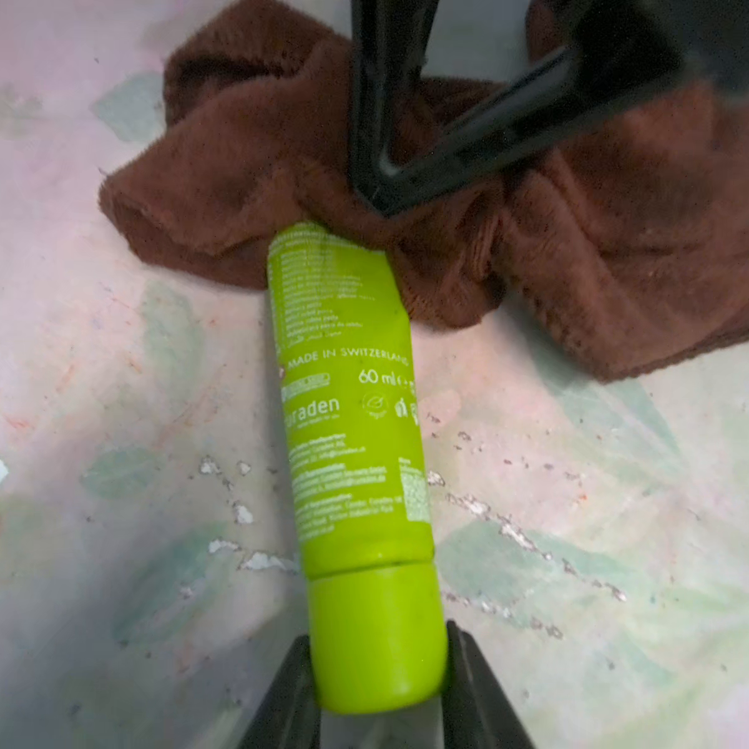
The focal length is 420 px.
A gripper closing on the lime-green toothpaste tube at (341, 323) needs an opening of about 29 mm.
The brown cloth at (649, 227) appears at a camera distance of 114 mm.
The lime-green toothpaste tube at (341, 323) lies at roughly 96 mm from the camera.
